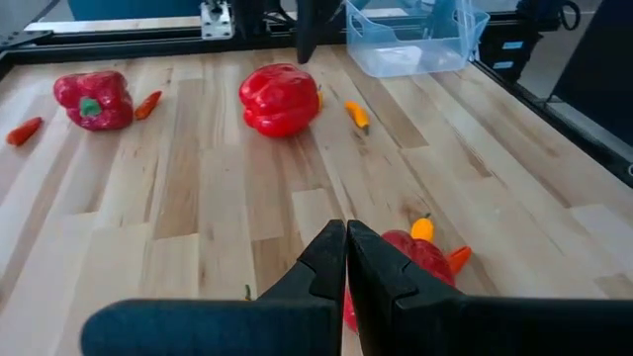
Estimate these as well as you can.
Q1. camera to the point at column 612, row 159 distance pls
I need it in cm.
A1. around 36.9 centimeters

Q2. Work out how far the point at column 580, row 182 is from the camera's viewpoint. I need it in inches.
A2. around 13.4 inches

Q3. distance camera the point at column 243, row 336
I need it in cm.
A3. around 3.6 centimeters

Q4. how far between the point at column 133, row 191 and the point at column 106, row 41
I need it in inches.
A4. around 14.4 inches

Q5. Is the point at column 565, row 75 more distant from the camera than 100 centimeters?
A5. yes

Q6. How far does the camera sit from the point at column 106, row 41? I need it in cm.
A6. around 52.6 centimeters

